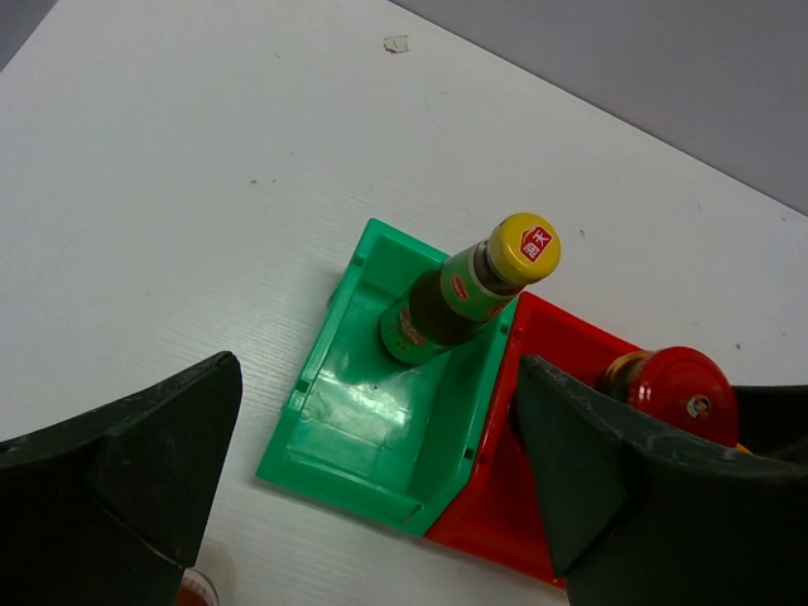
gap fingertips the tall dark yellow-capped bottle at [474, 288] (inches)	4.7
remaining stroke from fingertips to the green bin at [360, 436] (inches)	3.1
